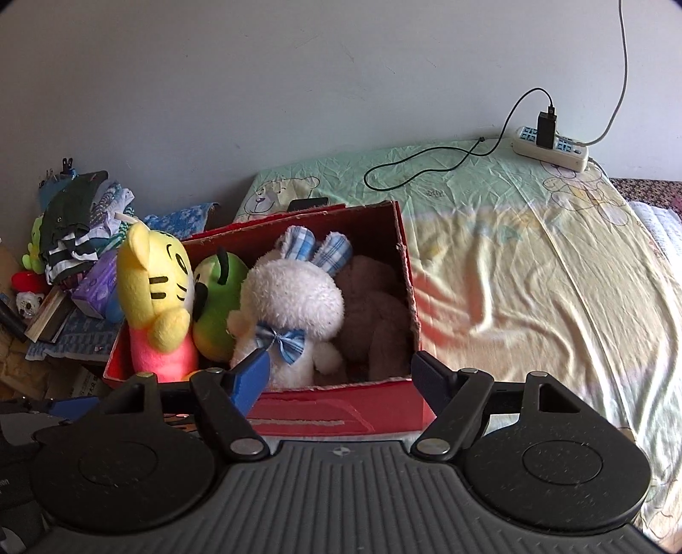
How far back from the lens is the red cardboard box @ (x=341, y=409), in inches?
8.6 in
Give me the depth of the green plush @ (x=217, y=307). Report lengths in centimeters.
29.1 cm
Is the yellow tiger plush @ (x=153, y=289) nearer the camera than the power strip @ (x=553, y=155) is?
yes
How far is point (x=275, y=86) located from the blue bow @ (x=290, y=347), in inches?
22.2 in
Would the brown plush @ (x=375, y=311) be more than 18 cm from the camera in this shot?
yes
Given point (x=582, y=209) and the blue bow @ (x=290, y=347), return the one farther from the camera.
point (x=582, y=209)
